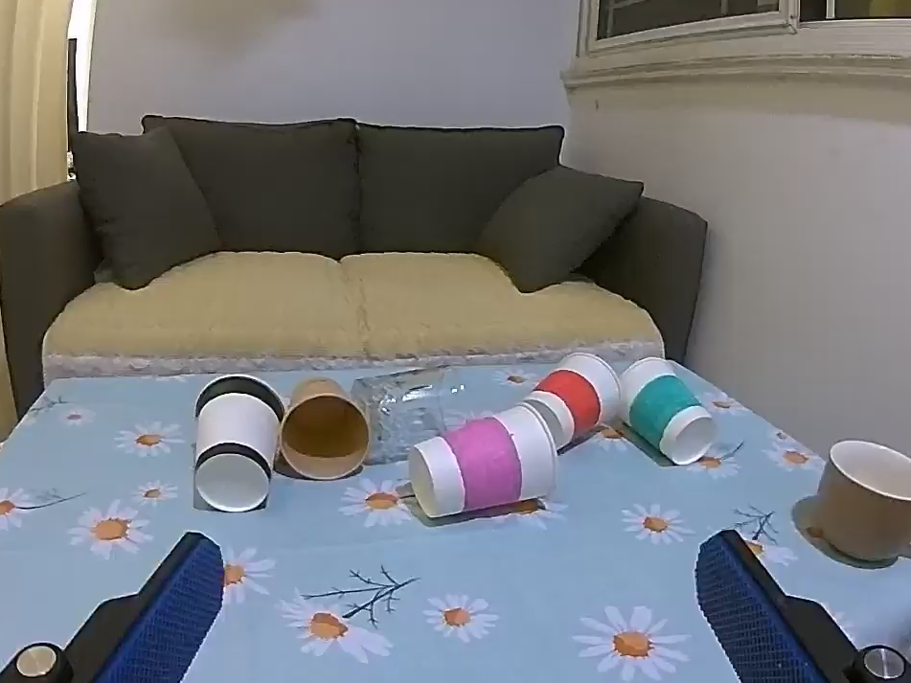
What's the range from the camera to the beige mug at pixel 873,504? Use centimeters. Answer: 34.7 centimeters
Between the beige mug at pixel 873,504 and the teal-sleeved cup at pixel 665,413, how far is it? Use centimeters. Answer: 20.9 centimeters
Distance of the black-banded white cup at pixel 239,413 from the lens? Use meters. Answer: 0.410 meters
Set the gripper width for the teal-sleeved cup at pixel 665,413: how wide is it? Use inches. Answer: 2.6 inches
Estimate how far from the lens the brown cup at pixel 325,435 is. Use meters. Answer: 0.460 meters
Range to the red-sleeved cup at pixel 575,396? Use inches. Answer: 20.3 inches
